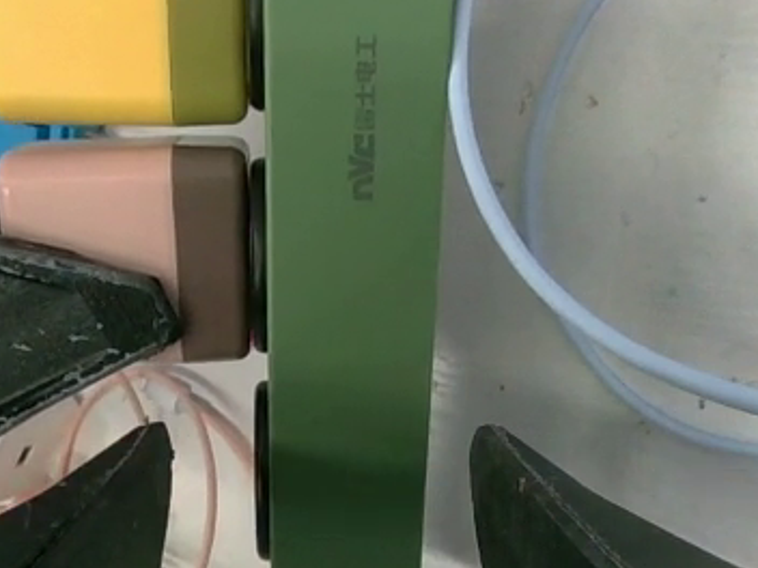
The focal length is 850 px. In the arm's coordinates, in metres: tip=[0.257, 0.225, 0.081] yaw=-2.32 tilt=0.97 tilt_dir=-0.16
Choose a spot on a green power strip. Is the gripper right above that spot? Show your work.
Green power strip: pixel (358, 138)
Where the gripper would land: (319, 446)
Gap right in the picture ≈ 0.015 m
Gap up in the picture ≈ 0.051 m
Picture right, in the arm's axes = (cos(yaw), sin(yaw)) = (cos(-2.32), sin(-2.32)) = (-0.681, -0.732)
Picture up, in the arm's axes = (-sin(yaw), cos(yaw)) = (0.732, -0.681)
Move = gap right × picture right + gap up × picture up = 0.015 × (-0.681, -0.732) + 0.051 × (0.732, -0.681) = (0.027, -0.046) m
Goal = tip + move = (0.257, 0.225) + (0.027, -0.046) = (0.284, 0.179) m
Distance to move = √(0.027² + (-0.046)²) = 0.053 m
Lined up (within 0.02 m)? 0.053 ≥ 0.02, so no
